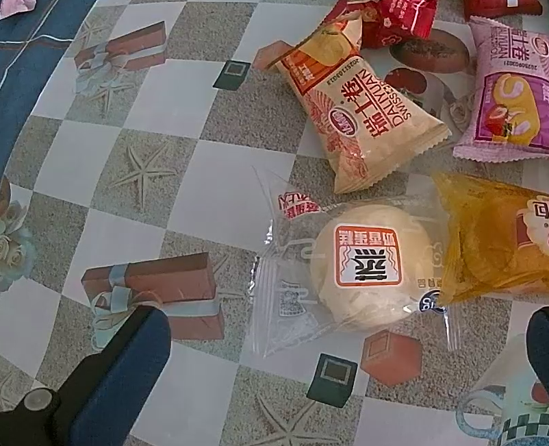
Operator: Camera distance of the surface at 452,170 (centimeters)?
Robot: 22.0
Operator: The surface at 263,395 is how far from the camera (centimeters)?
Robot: 20.7
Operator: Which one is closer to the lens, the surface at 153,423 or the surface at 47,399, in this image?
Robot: surface at 47,399
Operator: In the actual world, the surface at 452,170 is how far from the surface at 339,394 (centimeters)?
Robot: 13.7
